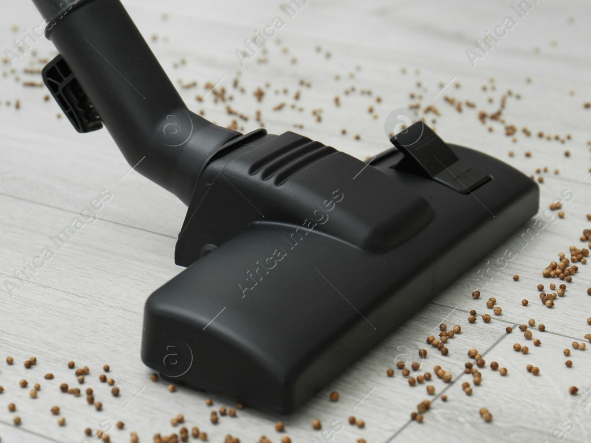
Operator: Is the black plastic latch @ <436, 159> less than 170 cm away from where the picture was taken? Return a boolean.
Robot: True
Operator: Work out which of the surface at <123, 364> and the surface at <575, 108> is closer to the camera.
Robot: surface at <123, 364>
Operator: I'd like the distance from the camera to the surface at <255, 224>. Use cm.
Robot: 69.1
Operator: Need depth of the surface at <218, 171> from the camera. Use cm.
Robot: 70.0
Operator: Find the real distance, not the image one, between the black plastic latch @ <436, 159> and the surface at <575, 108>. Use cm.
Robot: 25.5
